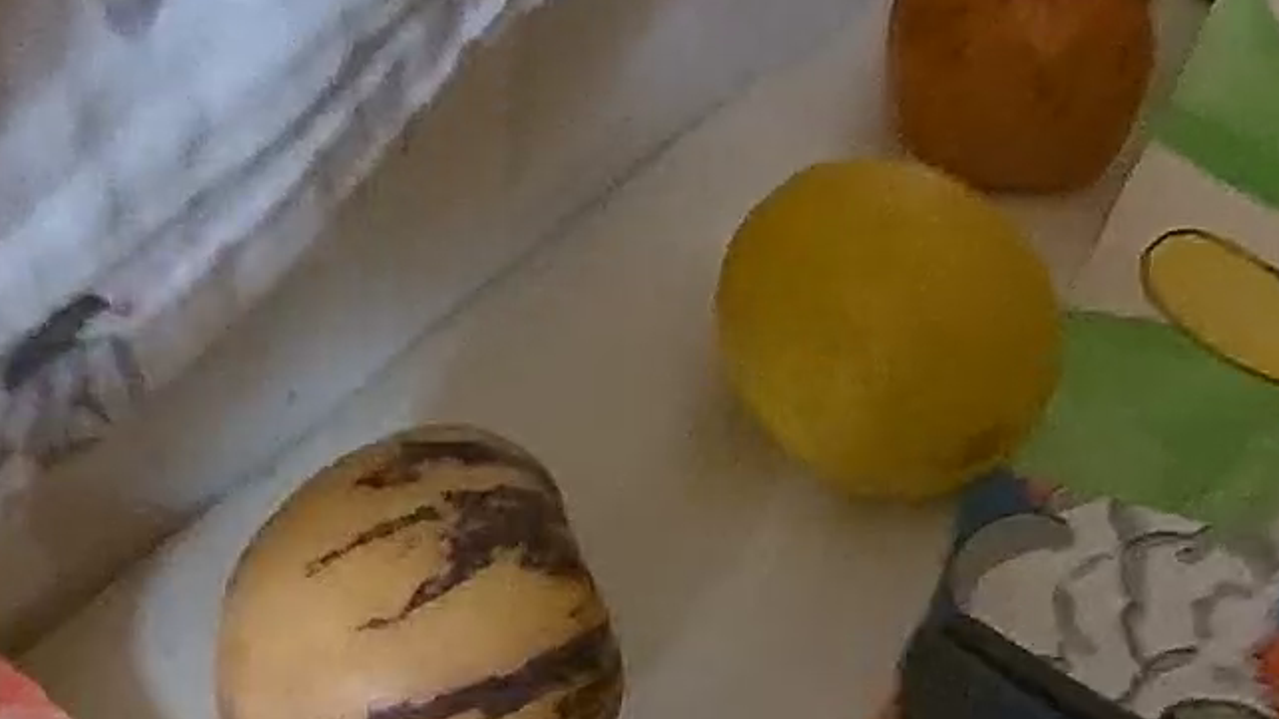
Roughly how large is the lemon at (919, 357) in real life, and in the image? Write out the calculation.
True size ≈ 5.9 cm
Edge pixels: (763, 201), (1010, 449)
Apparent size = √((1010 − 763)² + (449 − 201)²) = 350 px
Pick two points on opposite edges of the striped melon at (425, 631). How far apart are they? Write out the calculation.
True size ≈ 5.1 cm
Edge pixels: (220, 713), (585, 569)
Apparent size = √((585 − 220)² + (713 − 569)²) = 392 px
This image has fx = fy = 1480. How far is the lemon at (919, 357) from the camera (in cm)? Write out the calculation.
Depth = focal length × true size ÷ apparent size = 1480 × 5.9 ÷ 350 = 24.9 cm
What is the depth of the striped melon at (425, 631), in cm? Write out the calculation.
Depth = focal length × true size ÷ apparent size = 1480 × 5.1 ÷ 392 = 19.3 cm
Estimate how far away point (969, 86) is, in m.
0.313
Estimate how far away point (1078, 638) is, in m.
0.222
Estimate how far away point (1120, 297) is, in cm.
30.0
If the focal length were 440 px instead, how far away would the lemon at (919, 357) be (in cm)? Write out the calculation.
Depth = focal length × true size ÷ apparent size = 440 × 5.9 ÷ 350 = 7.4 cm
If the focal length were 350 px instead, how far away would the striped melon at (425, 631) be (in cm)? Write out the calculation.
Depth = focal length × true size ÷ apparent size = 350 × 5.1 ÷ 392 = 4.6 cm
